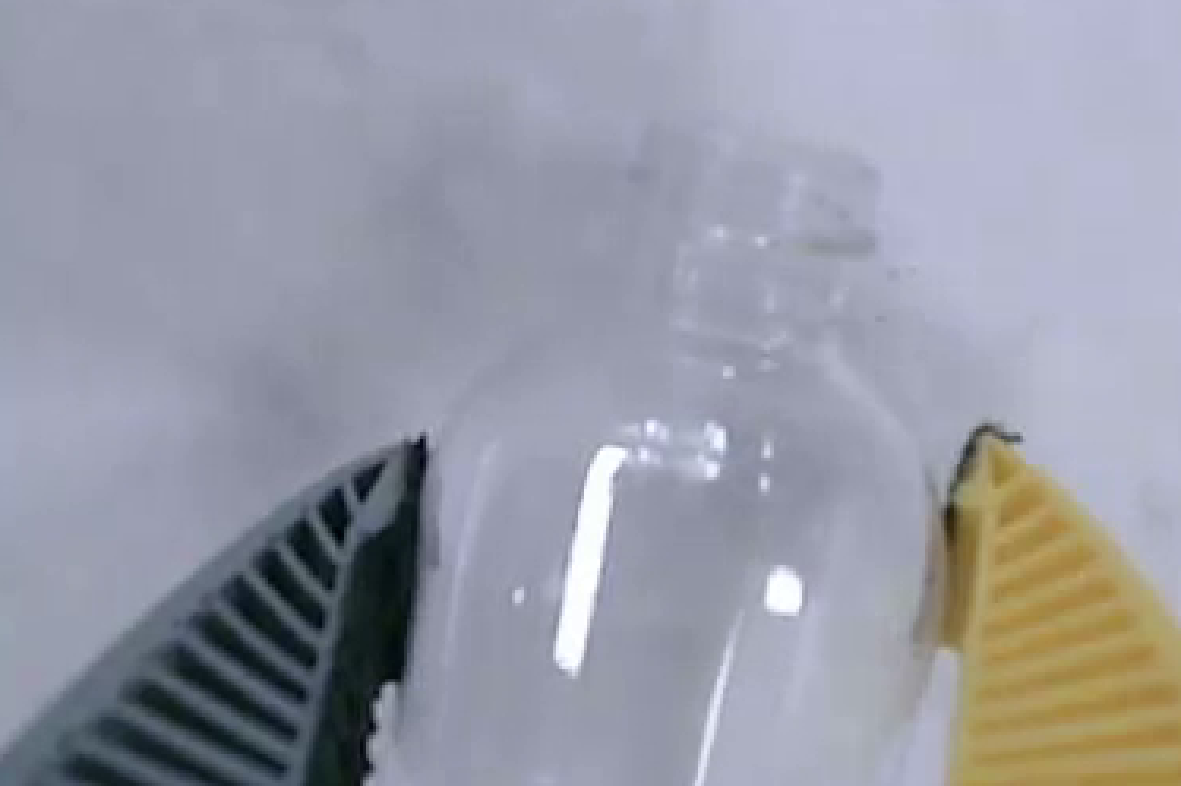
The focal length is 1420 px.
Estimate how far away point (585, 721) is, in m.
0.116
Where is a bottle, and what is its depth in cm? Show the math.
Location: (674, 642)
Endpoints: (429, 555), (933, 620)
Apparent span = √((933 − 429)² + (620 − 555)²) = 508 px
True span ≈ 4.2 cm
Depth = focal length × true span ÷ apparent span = 1420 × 4.2 ÷ 508 = 11.7 cm
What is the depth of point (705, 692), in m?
0.115
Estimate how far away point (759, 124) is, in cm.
12.8
